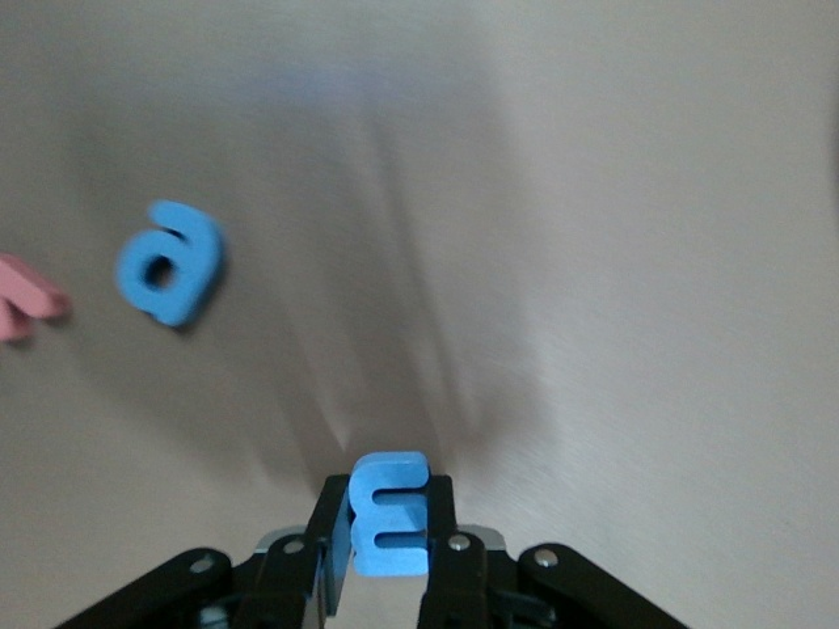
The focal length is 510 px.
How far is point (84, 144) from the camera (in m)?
0.150
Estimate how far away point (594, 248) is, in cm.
15.4
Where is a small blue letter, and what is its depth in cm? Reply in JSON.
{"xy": [188, 243], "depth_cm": 14.8}
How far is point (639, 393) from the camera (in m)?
0.159
